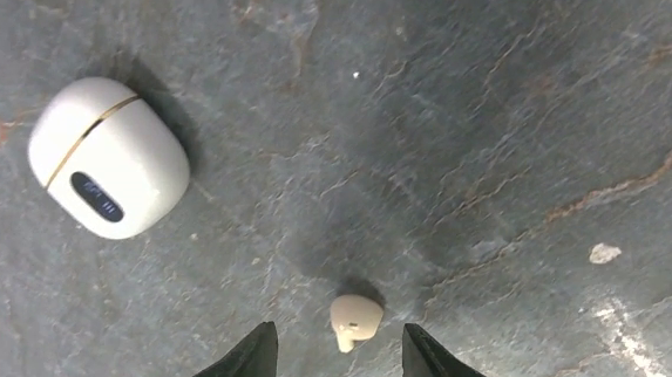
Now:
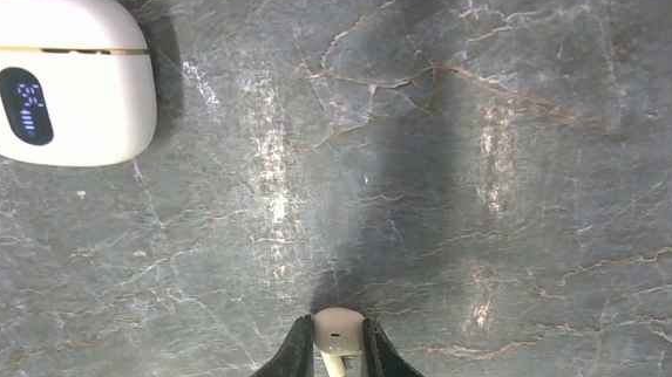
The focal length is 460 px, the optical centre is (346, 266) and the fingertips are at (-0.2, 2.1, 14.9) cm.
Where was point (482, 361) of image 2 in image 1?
[647, 192]
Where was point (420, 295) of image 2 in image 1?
[506, 157]
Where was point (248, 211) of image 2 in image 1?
[295, 175]
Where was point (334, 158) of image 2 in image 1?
[320, 73]
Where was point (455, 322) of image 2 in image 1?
[573, 163]
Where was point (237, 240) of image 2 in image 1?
[306, 207]
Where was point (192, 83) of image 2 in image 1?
[185, 97]
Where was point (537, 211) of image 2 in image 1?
out of view
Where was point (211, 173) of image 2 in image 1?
[249, 162]
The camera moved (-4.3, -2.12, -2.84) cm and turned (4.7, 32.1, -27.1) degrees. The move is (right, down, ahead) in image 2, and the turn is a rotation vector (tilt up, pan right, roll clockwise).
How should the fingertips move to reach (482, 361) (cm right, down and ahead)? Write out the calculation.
Match in image 1: (647, 192)
Lens distortion: small
Without the rotation = (647, 192) rotated by (-4.7, -32.1, 27.1) degrees = (355, 305)
Disparity in x = 355 - 482 = -127 px
Pixels from centre = 355 - 346 = 9 px
Depth = (focal length * move right - pixels from centre * move ahead) / disparity = (460 * (-4.3) - 9 * (-2.84)) / (-127) = (-1978 - (-25.56)) / (-127) = -1952.44 / (-127) = 15.4 cm
Right of the camera = (x - centre x) * depth / focal length = (482 - 346) * 15.4 / 460 = 4.6 cm
Down from the camera = (y - centre y) * depth / focal length = (361 - 266) * 15.4 / 460 = 3.2 cm
Offset = (right, down, depth) - fingertips = (4.6, 3.2, 15.4) - (-0.2, 2.1, 14.9) = (4.8, 1.1, 0.5) cm
Between the fingers? maybe
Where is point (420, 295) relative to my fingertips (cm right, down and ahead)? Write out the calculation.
Match in image 1: (506, 157)
Lens distortion: small
Without the rotation = (506, 157) rotated by (-4.7, -32.1, 27.1) degrees = (271, 221)
Disparity in x = 271 - 420 = -149 px
Pixels from centre = 271 - 346 = -75 px
Depth = (focal length * move right - pixels from centre * move ahead) / disparity = (460 * (-4.3) - (-75) * (-2.84)) / (-149) = (-1978 - 213) / (-149) = -2191 / (-149) = 14.7 cm
Right of the camera = (x - centre x) * depth / focal length = (420 - 346) * 14.7 / 460 = 2.4 cm
Down from the camera = (y - centre y) * depth / focal length = (295 - 266) * 14.7 / 460 = 0.9 cm
Offset = (right, down, depth) - fingertips = (2.4, 0.9, 14.7) - (-0.2, 2.1, 14.9) = (2.6, -1.2, -0.2) cm
Between the fingers? maybe
